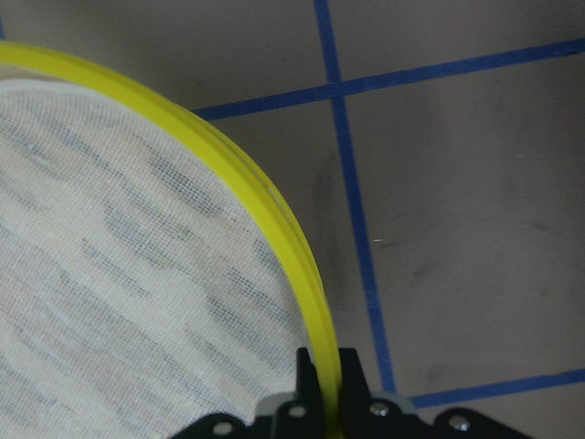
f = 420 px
The spot at (x=462, y=182) from the spot at (x=273, y=204), distance? Measure in meters. Format: JSON
Answer:
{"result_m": 0.228}
How far into the scene is the spot at (x=39, y=144), counting from the camera? Measure in meters. Format: JSON
Answer:
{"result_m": 0.147}
Give an estimate of the distance between the spot at (x=366, y=286) and the spot at (x=350, y=221). Measure in meters. Format: JSON
Answer:
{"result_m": 0.050}
I'd like to know the distance between the spot at (x=164, y=47) and the spot at (x=194, y=49). Measure in meters. Format: JSON
Answer:
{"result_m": 0.022}
please estimate depth for the spot at (x=462, y=182)
Measure in meters. Format: JSON
Answer:
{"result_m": 0.308}
Quick one: depth of the spot at (x=194, y=49)? Measure in meters. Format: JSON
Answer:
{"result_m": 0.310}
Can you tell me which is farther away, the spot at (x=164, y=47) or the spot at (x=273, y=204)? Format: JSON
Answer:
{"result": "spot at (x=164, y=47)"}
How far does the camera sit from the spot at (x=366, y=286)? Measure in meters. Format: JSON
Answer:
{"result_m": 0.314}
